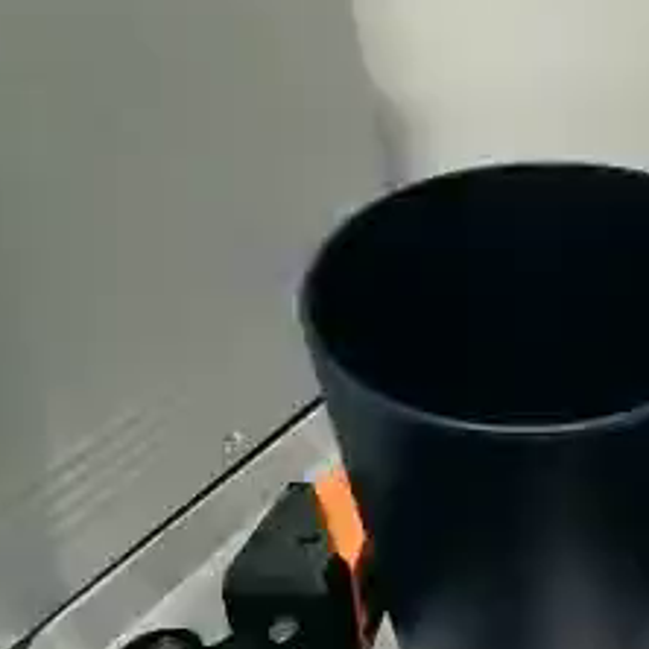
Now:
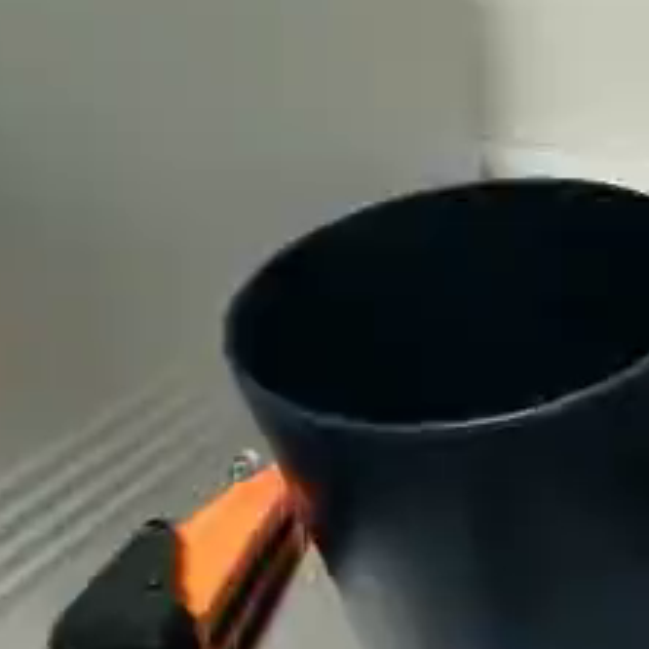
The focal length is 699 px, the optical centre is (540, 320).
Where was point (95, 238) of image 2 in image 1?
[140, 292]
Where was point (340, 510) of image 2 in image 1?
moved
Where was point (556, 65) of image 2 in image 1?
[452, 153]
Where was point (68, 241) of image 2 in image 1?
[126, 294]
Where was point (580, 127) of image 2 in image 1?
hidden
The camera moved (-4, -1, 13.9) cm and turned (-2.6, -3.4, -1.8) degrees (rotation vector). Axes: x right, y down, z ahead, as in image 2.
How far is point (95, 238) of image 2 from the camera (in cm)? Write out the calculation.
Same point in image 1: (140, 292)
Lens distortion: small
Without the rotation = (140, 292) rotated by (2.6, 3.4, 1.8) degrees = (194, 250)
Disparity in x = 194 − 95 = 99 px
Pixels from centre = 194 − 540 = -346 px
Depth = (focal length × move right − pixels from centre × move ahead) ÷ disparity = (699 × (-4) − (-346) × 13.9) ÷ 99 = (-2796 − (-4809.4)) ÷ 99 = 2013.4 ÷ 99 = 20.3 cm
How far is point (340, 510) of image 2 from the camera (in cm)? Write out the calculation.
Same point in image 1: it moved, so can't triangulate
Estimated depth ≈ 10.6 cm
